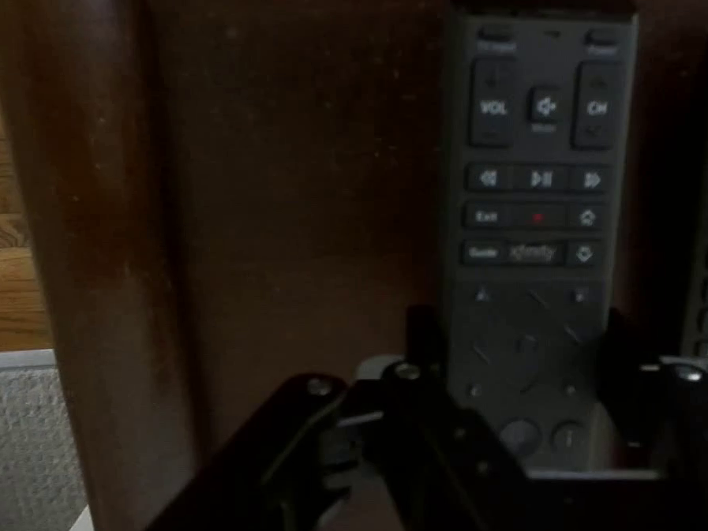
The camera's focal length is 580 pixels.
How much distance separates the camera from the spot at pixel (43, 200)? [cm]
about 17.1 cm

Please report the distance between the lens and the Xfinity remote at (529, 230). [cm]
about 14.3 cm

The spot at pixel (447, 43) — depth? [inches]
about 5.5 in

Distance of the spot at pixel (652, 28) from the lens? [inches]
about 6.9 in

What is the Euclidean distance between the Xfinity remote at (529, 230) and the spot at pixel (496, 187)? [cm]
about 1.4 cm

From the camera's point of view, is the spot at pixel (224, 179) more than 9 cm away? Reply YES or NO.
YES

